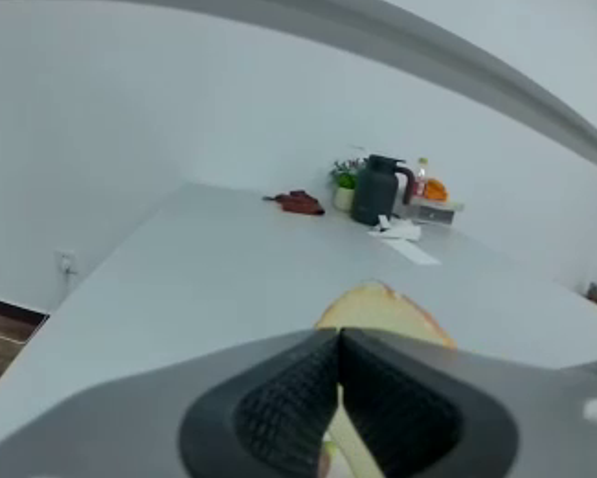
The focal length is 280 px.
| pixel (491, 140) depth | 102 centimetres |
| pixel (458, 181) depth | 105 centimetres |
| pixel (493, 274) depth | 57 centimetres |
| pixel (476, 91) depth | 92 centimetres |
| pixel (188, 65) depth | 73 centimetres |
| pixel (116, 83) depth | 71 centimetres |
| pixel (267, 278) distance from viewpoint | 42 centimetres |
